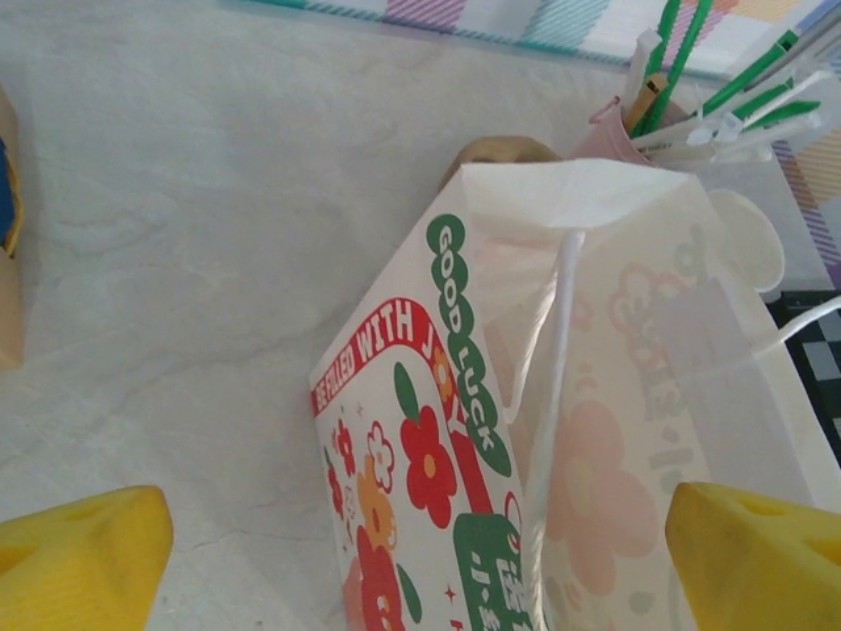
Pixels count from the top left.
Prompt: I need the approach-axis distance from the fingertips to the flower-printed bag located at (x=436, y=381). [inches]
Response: 3.6

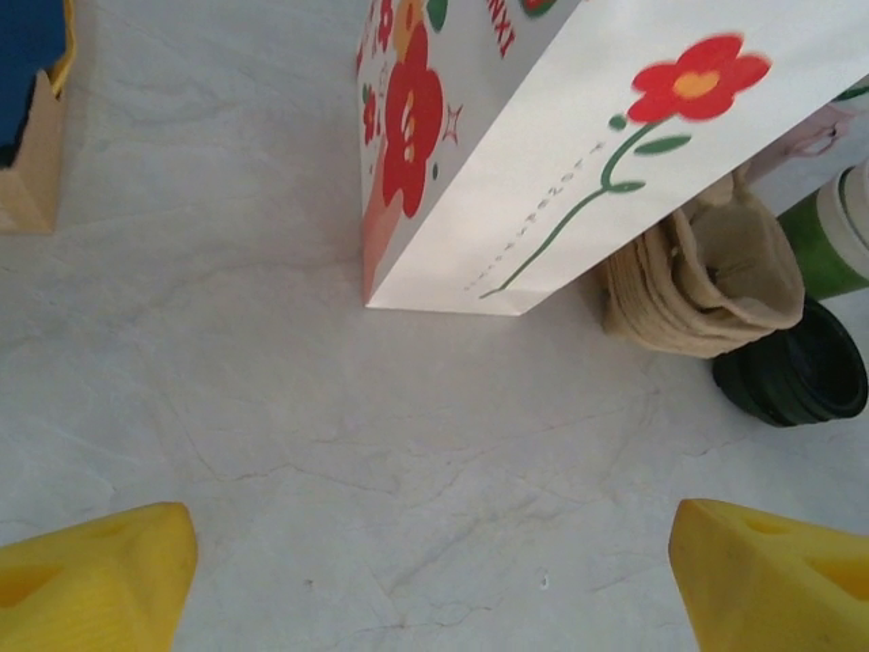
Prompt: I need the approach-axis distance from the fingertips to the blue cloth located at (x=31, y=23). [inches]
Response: 9.6

